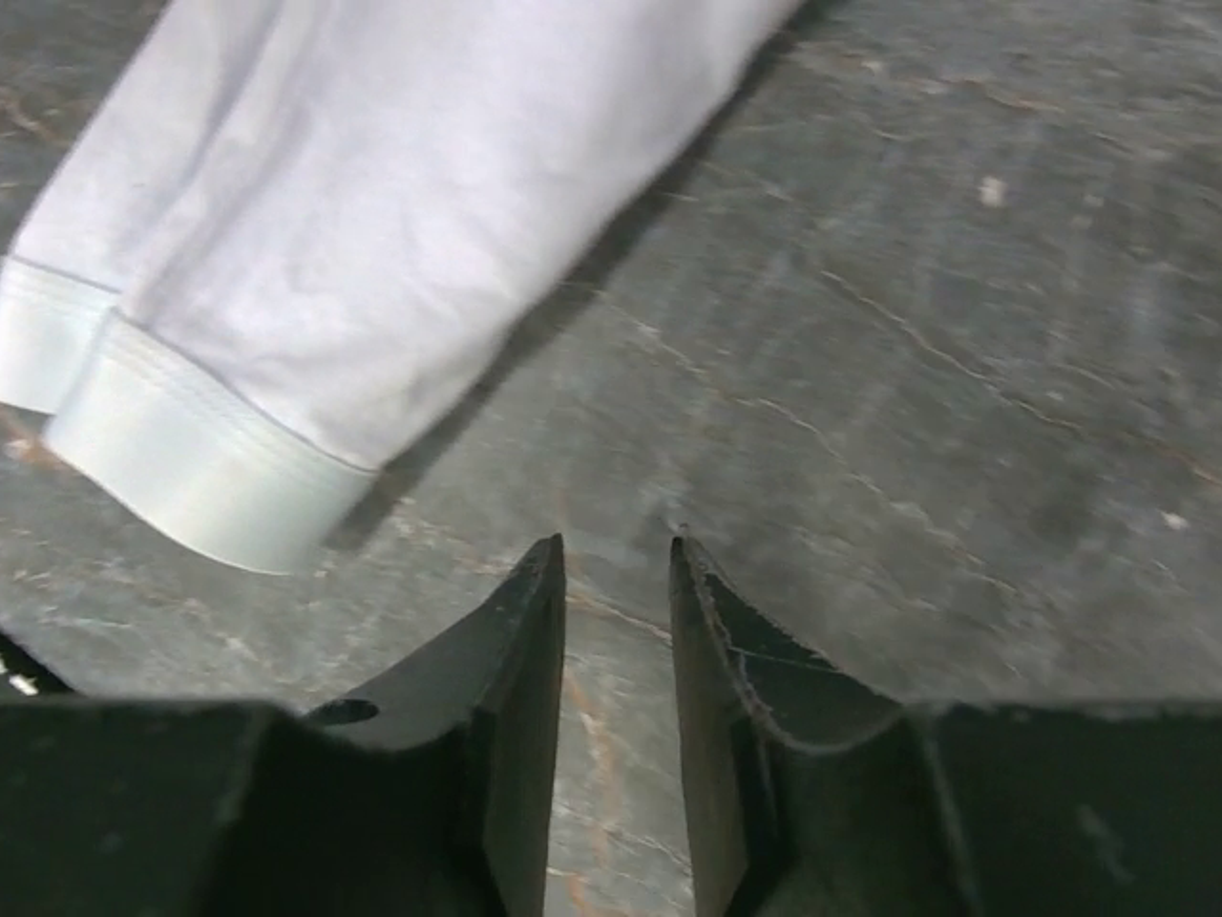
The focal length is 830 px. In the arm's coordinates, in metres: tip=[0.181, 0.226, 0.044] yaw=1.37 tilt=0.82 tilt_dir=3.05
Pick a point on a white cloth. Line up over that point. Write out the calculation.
White cloth: pixel (352, 170)
Going straight down, the gripper lands at: (637, 524)
Gap right in the image ≈ -0.053 m
Gap up in the image ≈ 0.073 m
Image right, in the arm's axes = (cos(yaw), sin(yaw)) = (cos(1.37), sin(1.37)) = (0.199, 0.980)
Image up, in the arm's axes = (-sin(yaw), cos(yaw)) = (-0.980, 0.199)
Move = gap right × image right + gap up × image up = -0.053 × (0.199, 0.980) + 0.073 × (-0.980, 0.199) = (-0.082, -0.037) m
Goal = tip + move = (0.181, 0.226) + (-0.082, -0.037) = (0.099, 0.189) m
Distance to move = √((-0.082)² + (-0.037)²) = 0.090 m
Lined up before the move (within 0.02 m)? 0.090 ≥ 0.02, so no
